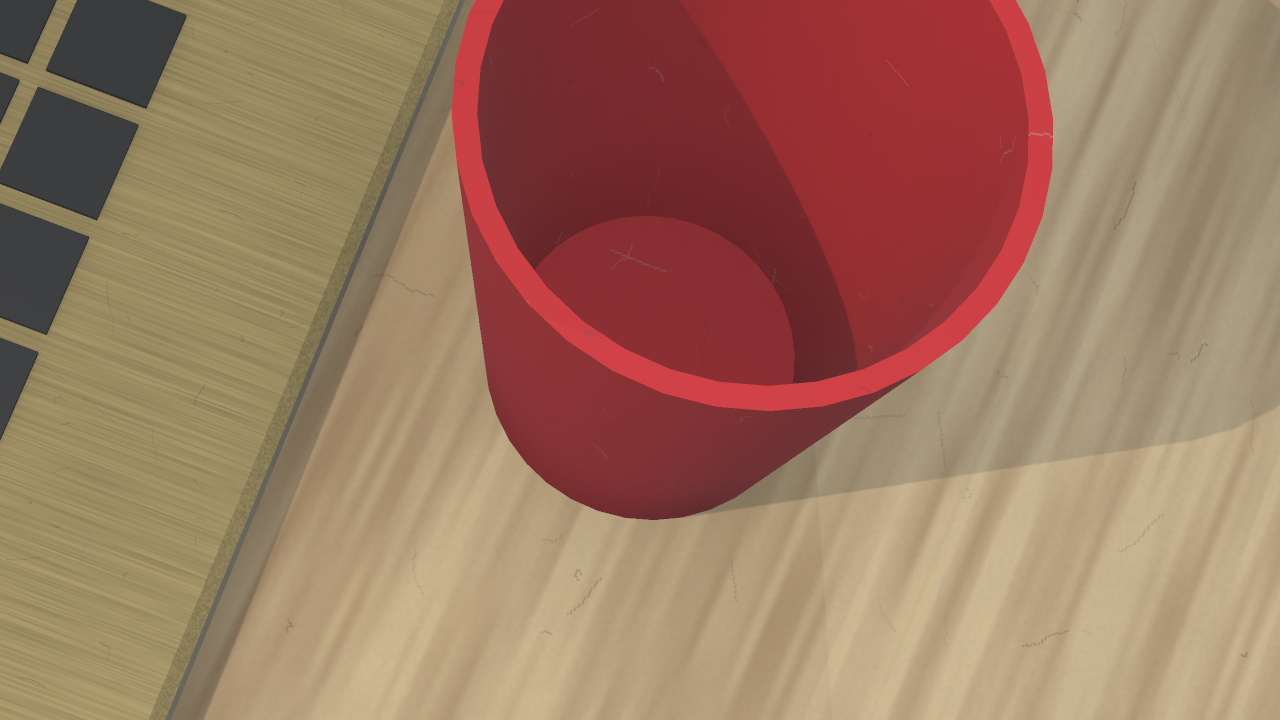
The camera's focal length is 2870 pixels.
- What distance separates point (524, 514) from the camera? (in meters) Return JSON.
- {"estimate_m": 0.434}
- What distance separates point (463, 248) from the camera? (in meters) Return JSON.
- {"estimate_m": 0.444}
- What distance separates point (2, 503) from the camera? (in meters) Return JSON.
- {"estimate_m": 0.413}
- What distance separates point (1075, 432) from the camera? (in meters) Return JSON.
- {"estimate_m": 0.447}
